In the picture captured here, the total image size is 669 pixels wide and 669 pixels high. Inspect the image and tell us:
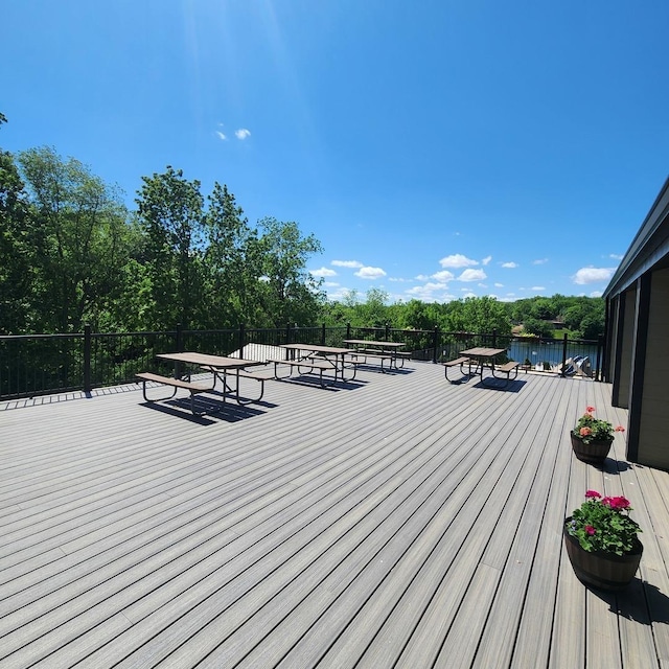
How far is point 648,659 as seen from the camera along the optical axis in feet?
4.55

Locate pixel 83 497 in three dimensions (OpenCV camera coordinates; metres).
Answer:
(-1.82, 1.17, 2.54)

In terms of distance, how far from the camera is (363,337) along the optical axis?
44.5 ft

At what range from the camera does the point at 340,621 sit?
151cm

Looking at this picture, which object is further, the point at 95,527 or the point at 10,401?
the point at 10,401

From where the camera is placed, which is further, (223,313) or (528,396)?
(223,313)

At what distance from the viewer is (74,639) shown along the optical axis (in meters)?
1.38

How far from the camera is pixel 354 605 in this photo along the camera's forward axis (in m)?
1.60

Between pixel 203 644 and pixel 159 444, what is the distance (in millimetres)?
2582

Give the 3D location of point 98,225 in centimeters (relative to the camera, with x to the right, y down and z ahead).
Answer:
(-1213, -562, 1808)

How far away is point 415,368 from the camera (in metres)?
9.42

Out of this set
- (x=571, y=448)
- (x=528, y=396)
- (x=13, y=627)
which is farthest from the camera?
(x=528, y=396)

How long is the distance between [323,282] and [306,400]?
776 inches

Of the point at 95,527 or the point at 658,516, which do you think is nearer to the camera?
the point at 95,527

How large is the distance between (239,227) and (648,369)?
2062 centimetres

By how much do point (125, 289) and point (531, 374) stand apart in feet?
61.7

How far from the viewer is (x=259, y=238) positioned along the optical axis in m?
22.7

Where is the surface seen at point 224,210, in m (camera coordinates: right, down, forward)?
(-6.37, -7.15, 20.28)

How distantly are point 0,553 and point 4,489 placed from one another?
0.95 metres

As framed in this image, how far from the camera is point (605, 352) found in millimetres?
8406

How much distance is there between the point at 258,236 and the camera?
22.8 m

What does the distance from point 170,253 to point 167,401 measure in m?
15.0

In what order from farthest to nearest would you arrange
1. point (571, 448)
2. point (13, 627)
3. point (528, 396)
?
point (528, 396)
point (571, 448)
point (13, 627)
